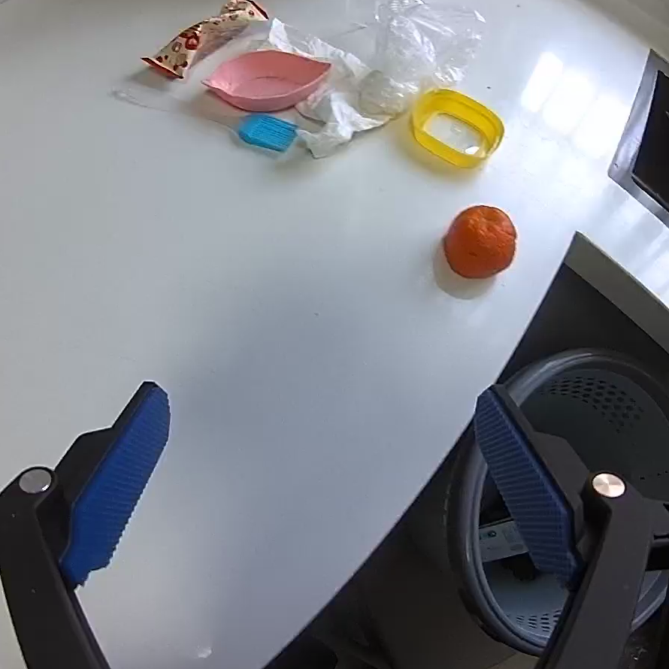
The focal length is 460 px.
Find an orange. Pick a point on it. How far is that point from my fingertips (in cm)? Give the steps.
Where the fingertips would meet: at (322, 386), depth ≈ 13.1 cm
Orange: at (479, 243), depth ≈ 26.6 cm
Ahead = object depth - fingertip depth = 26.6 - 13.1 = 13.5 cm
Right of the fingertips ≈ 9.5 cm
Down from the fingertips ≈ -4.9 cm
Distance = sqrt(ahead^2 + right^2 + down^2) = sqrt(13.5^2 + 9.5^2 + (-4.9)^2) = 17.2 cm
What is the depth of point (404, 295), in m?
0.28
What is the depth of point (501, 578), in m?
0.41
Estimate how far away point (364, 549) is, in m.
0.20
